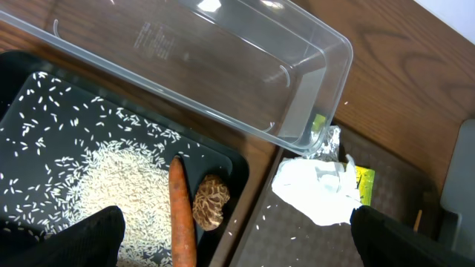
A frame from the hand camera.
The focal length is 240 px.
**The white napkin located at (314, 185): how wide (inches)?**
4 inches.

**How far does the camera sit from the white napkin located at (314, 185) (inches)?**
12 inches.

